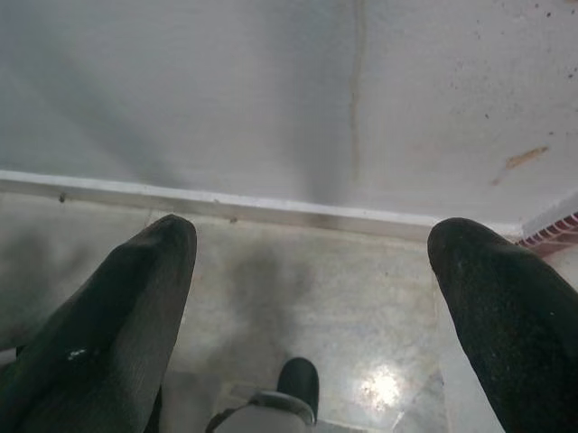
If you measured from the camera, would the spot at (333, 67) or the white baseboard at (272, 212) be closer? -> The spot at (333, 67).
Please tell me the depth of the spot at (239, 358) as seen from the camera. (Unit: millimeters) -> ~642 millimeters.
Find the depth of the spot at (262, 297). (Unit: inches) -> ~26.5 inches.
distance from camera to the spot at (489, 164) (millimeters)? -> ~422 millimeters.
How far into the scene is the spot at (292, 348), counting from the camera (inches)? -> ~25.1 inches.
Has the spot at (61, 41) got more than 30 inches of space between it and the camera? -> No.
